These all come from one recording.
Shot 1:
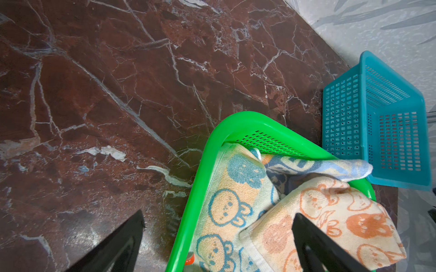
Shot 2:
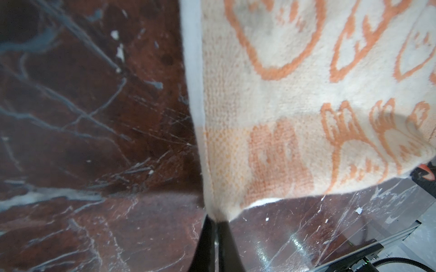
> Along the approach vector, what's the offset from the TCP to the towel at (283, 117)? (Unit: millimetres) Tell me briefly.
Approximately 21 millimeters.
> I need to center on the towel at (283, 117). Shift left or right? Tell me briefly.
Right, that's it.
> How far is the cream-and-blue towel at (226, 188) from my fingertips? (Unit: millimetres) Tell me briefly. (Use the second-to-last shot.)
It's 133 millimeters.
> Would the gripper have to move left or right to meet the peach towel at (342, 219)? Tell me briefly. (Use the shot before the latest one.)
It's right for the peach towel at (342, 219).
